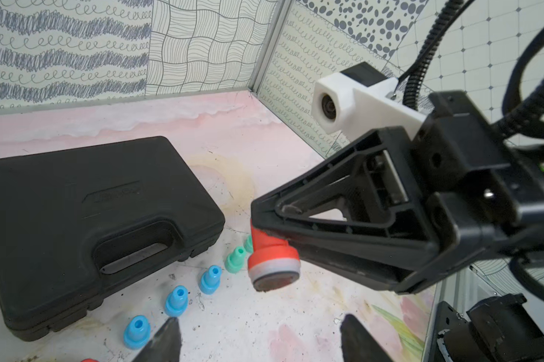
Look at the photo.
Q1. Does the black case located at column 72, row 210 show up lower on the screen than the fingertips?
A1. no

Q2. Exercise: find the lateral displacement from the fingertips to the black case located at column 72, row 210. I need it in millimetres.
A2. left by 206 millimetres

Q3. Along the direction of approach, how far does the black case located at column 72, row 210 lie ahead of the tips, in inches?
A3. 6.7 inches

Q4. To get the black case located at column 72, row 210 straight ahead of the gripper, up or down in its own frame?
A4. down

